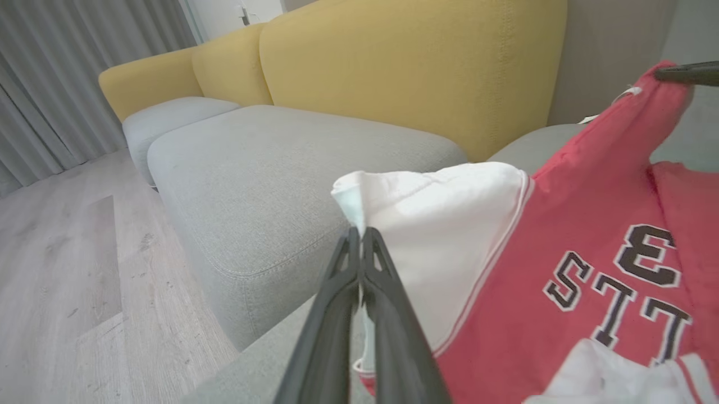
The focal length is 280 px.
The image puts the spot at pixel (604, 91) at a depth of 64.9 cm.
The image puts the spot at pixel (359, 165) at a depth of 51.8 cm.
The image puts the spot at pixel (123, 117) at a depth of 194.0 cm.
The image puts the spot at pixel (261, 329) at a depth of 37.8 cm.
